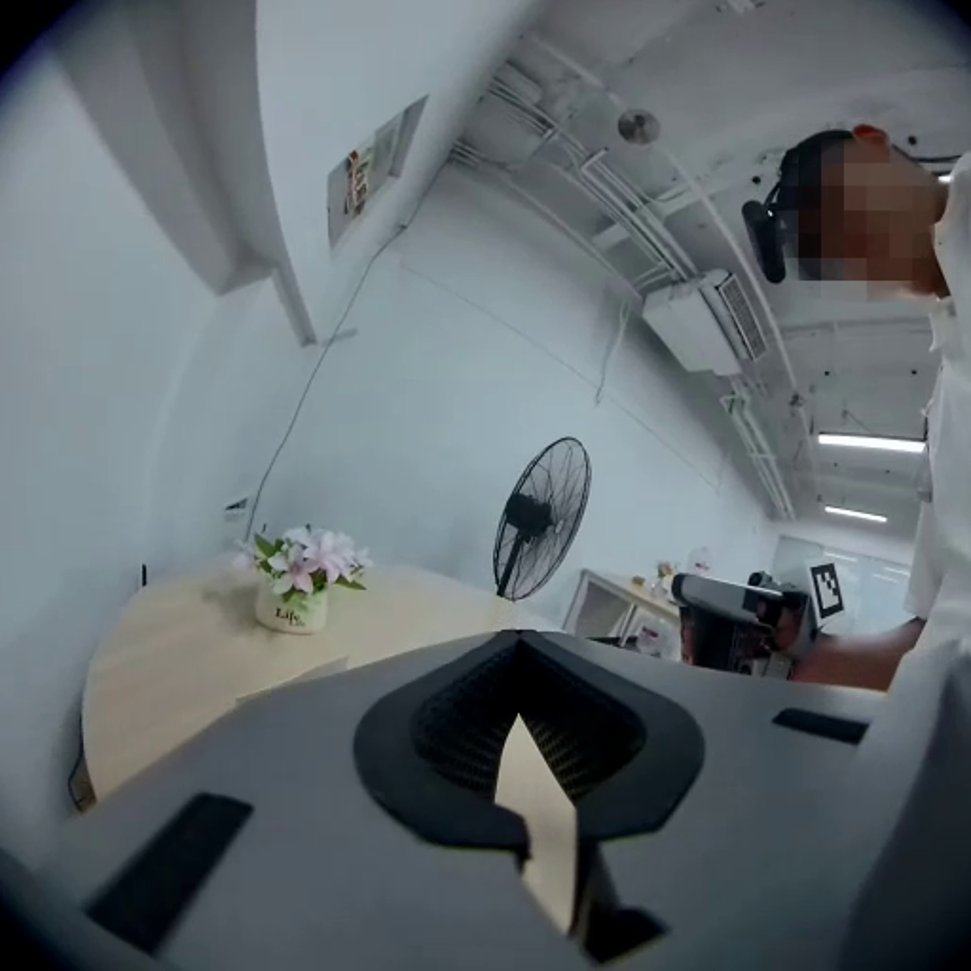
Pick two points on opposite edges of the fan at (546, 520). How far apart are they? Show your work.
Real span ≈ 36.0 cm
Edge pixels: (507, 504), (575, 532)
Apparent span = √((575 - 507)² + (532 - 504)²) = 74 px
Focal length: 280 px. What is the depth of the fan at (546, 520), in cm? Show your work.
Depth = focal length × real span / apparent span = 280 × 36.0 / 74 = 136.2 cm
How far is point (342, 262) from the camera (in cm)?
90.6
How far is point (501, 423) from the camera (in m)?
1.82
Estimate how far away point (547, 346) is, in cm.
189.8
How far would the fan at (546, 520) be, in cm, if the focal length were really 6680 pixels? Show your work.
Depth = focal length × real span / apparent span = 6680 × 36.0 / 74 = 3249.7 cm
